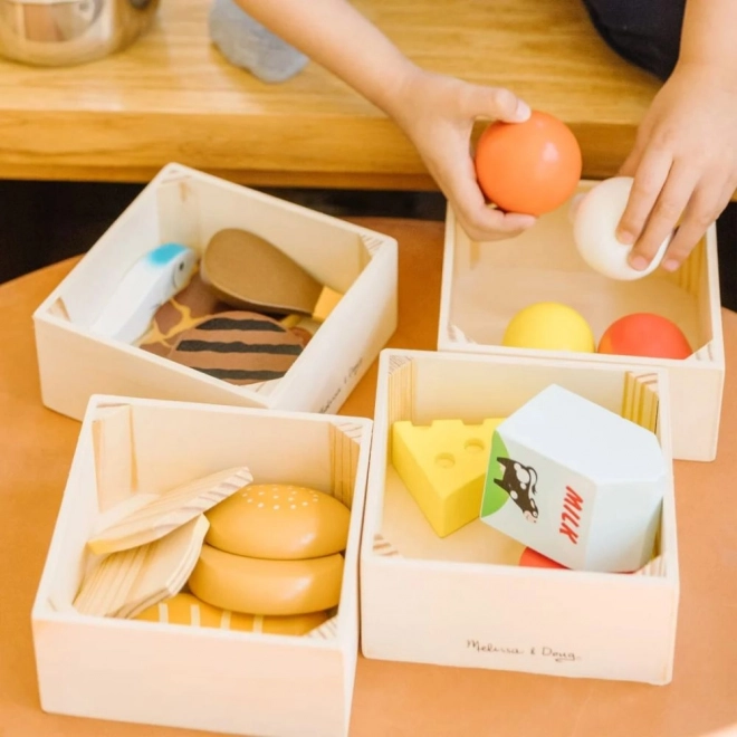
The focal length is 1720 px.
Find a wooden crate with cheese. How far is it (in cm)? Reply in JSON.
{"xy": [485, 564], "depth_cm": 67.0}
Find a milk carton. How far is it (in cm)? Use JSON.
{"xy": [576, 482], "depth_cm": 66.0}
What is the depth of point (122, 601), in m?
0.676
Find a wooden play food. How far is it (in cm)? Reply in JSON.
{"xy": [228, 620], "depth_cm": 68.3}
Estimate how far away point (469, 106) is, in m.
0.785
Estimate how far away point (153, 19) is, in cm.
95.4
